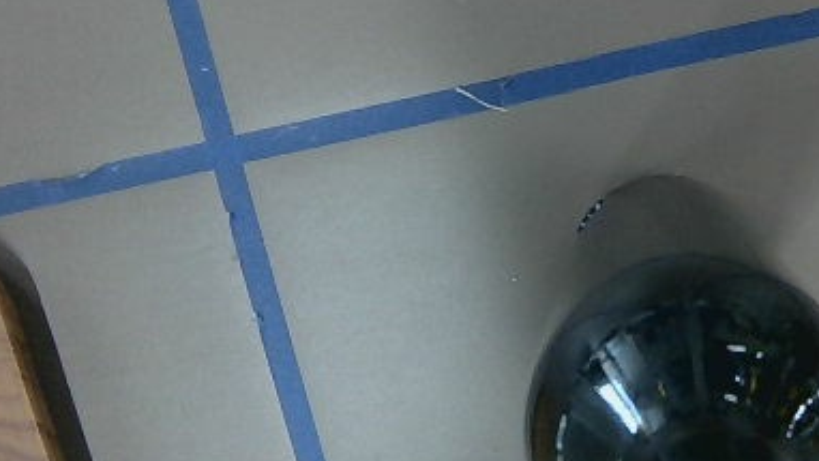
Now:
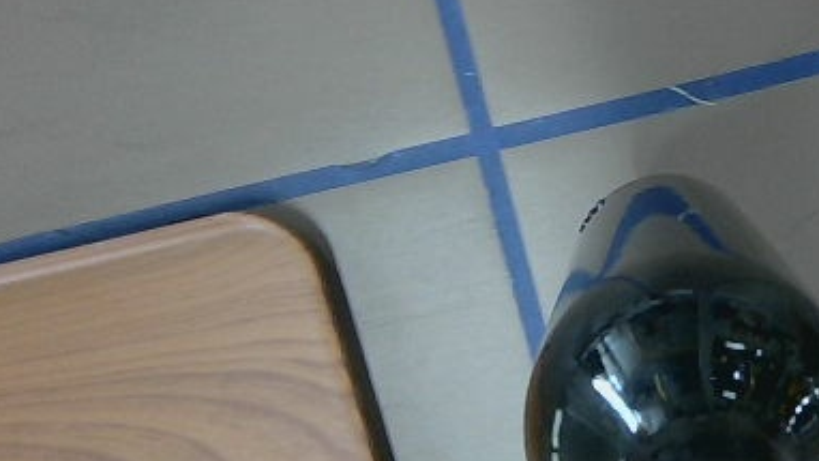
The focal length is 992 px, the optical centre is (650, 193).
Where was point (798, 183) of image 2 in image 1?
[612, 207]
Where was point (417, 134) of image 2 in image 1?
[135, 139]
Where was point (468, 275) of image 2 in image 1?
[204, 315]
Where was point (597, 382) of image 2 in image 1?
moved
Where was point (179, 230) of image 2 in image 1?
out of view
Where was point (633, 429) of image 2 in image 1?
moved
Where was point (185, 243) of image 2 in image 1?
out of view
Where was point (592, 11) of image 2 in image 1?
out of view
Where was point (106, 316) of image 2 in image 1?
out of view
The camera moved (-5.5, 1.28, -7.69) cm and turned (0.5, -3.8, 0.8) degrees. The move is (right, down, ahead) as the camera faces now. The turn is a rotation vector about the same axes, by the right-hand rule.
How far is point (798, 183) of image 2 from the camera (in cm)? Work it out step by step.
Match in image 1: (612, 207)
Lens distortion: small
Corrected for the turn = (612, 207) rotated by (-0.5, 3.8, -0.8) degrees = (678, 216)
Shift in x = 678 - 798 = -120 px
Pixels from centre = 678 - 650 = 28 px
Depth = (focal length * move right - pixels from centre * move ahead) / shift = (992 * (-5.5) - 28 * (-7.69)) / (-120) = (-5456 - (-215.32)) / (-120) = -5240.68 / (-120) = 43.7 cm
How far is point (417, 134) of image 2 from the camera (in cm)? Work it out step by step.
Match in image 1: (135, 139)
Lens distortion: small
Corrected for the turn = (135, 139) rotated by (-0.5, 3.8, -0.8) degrees = (215, 156)
Shift in x = 215 - 417 = -202 px
Pixels from centre = 215 - 650 = -435 px
Depth = (focal length * move right - pixels from centre * move ahead) / shift = (992 * (-5.5) - (-435) * (-7.69)) / (-202) = (-5456 - 3345.15) / (-202) = -8801.15 / (-202) = 43.6 cm
